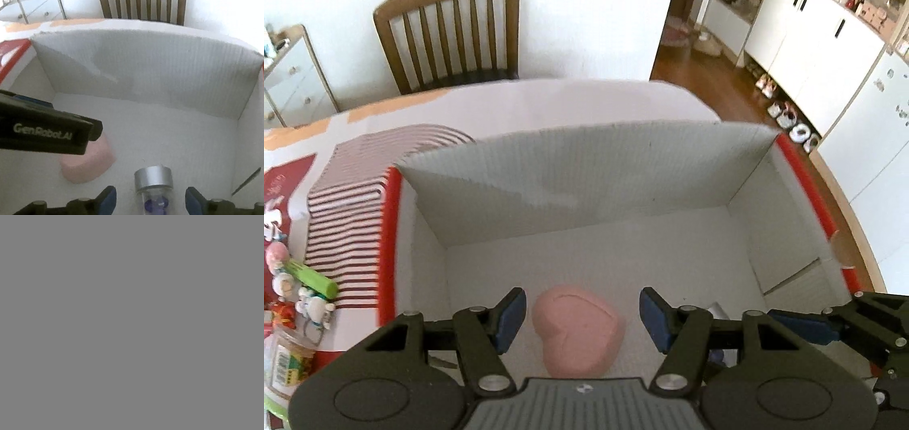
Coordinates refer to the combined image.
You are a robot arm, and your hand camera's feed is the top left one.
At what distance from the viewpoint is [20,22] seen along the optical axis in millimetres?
899

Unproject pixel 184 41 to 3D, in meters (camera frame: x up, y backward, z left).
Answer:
(0.067, -0.194, -0.050)

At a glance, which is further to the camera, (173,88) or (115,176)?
(173,88)

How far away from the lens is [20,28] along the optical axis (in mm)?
542

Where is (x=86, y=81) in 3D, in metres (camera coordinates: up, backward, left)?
(0.037, -0.283, 0.063)

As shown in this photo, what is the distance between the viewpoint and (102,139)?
241 millimetres

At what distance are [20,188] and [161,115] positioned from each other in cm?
21.0

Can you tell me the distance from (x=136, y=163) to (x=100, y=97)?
115 mm

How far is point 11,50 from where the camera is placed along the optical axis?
0.439 m

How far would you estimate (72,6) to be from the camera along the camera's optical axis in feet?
3.864

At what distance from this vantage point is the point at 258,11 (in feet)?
2.731

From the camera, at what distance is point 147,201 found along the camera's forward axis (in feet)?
0.595

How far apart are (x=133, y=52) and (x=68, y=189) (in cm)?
17.2

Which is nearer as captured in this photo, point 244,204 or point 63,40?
point 244,204

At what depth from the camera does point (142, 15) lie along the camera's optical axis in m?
1.083

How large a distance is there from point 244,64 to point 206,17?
0.962m

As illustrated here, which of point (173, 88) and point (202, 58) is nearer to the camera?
point (202, 58)
